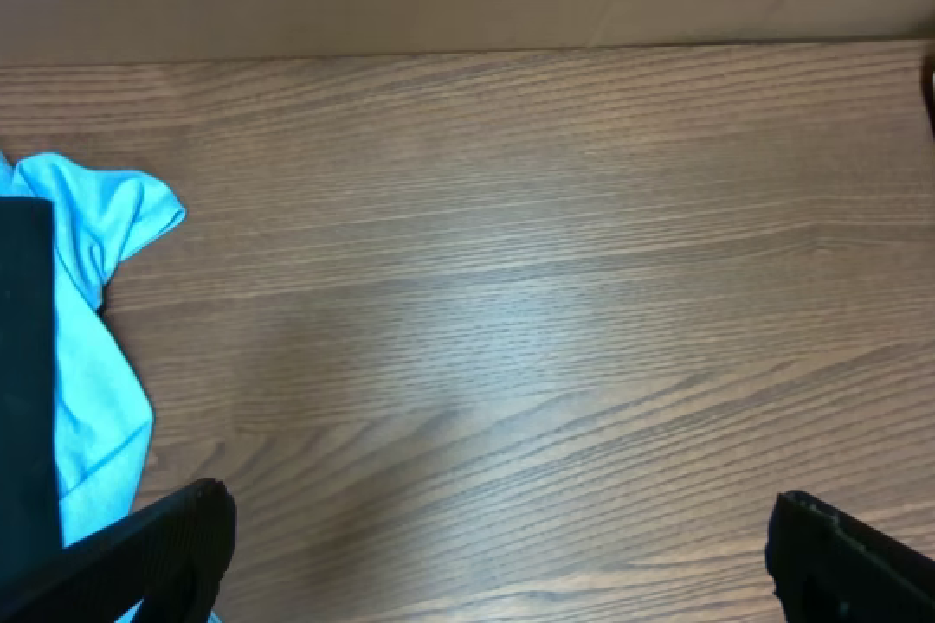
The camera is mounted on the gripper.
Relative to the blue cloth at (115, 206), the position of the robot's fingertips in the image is lower.
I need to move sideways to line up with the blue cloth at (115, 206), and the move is 9.6 inches left.
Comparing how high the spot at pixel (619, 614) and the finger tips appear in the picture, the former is lower.
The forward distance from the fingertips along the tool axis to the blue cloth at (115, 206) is 10.6 inches.
